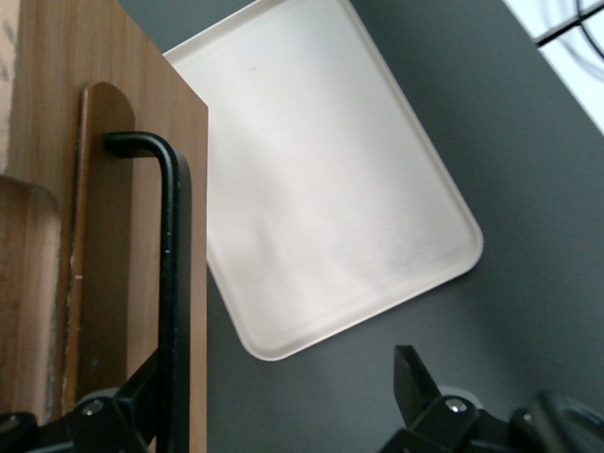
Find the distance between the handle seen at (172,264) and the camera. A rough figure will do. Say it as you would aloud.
thirteen centimetres
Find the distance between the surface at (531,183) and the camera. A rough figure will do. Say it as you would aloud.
thirty-seven centimetres
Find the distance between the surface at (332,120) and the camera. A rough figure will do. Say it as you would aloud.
forty-one centimetres
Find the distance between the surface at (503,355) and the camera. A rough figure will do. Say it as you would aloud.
thirty-six centimetres
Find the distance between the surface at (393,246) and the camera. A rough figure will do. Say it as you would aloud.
thirty-eight centimetres
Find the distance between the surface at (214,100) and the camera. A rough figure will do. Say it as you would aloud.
forty-three centimetres
